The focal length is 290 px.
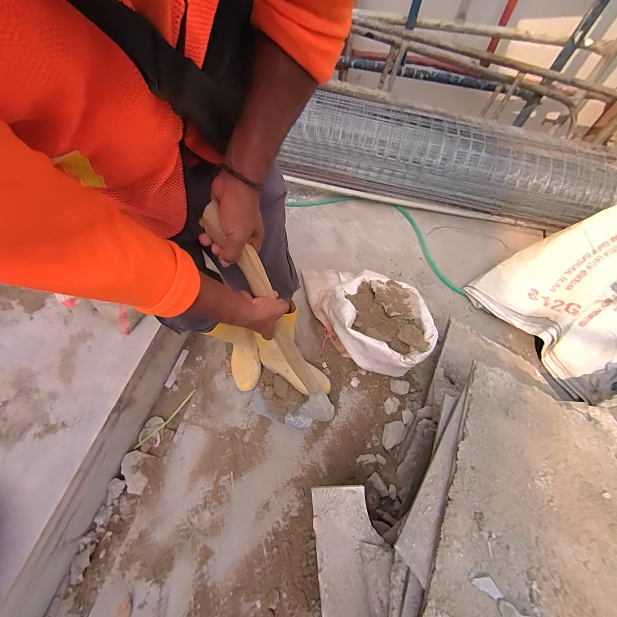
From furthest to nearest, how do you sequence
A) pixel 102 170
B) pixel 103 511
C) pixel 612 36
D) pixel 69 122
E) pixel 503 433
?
pixel 612 36 > pixel 103 511 > pixel 503 433 > pixel 102 170 > pixel 69 122

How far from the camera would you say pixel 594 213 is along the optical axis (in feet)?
3.41

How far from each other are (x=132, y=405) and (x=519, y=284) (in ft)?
4.59

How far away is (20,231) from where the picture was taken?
0.688 feet

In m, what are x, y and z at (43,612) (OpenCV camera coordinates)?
(-0.712, 0.816, 0.773)

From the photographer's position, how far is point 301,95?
12.48 inches

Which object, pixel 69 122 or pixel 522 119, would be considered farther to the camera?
pixel 522 119

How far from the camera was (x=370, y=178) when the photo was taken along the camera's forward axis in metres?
1.22

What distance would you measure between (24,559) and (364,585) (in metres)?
0.76

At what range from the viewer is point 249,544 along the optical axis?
851 mm

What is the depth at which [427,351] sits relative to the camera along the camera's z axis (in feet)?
3.06

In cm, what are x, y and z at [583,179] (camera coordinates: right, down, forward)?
(101.5, -47.7, 106.4)

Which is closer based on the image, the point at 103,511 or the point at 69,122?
the point at 69,122

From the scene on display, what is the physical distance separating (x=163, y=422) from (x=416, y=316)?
0.92 metres

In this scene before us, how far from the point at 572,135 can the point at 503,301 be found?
856mm

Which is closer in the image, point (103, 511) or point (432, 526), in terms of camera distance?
point (432, 526)

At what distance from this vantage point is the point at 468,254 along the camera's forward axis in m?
1.28

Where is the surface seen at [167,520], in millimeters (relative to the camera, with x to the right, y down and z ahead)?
(-422, 636, 864)

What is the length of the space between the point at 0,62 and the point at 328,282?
3.252ft

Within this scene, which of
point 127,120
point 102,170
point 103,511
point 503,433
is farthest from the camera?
point 103,511

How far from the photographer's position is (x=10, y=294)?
88.7 cm

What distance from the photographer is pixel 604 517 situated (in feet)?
1.92

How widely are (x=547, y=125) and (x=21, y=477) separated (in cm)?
232.8
